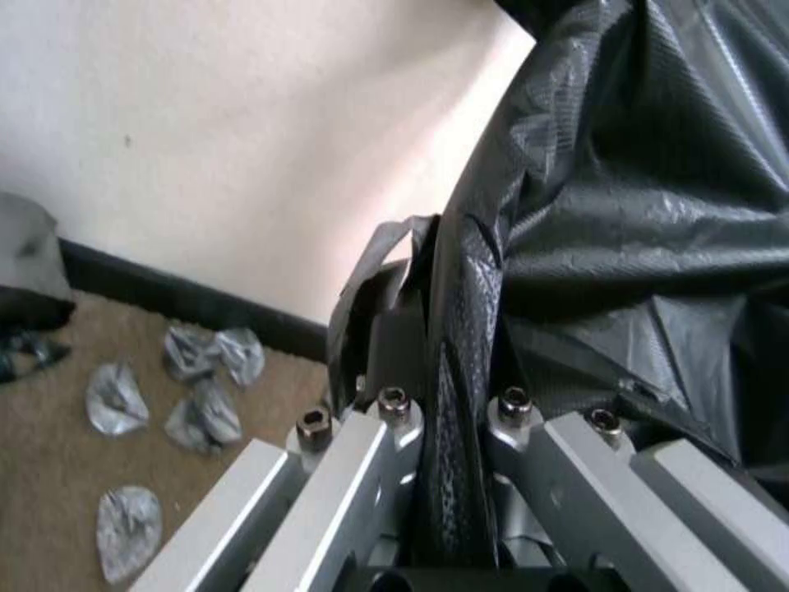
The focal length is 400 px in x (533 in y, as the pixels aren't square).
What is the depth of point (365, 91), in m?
0.333
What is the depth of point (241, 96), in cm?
32.3
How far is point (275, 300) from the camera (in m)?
0.478
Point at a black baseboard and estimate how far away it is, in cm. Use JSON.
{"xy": [97, 272], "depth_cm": 41.0}
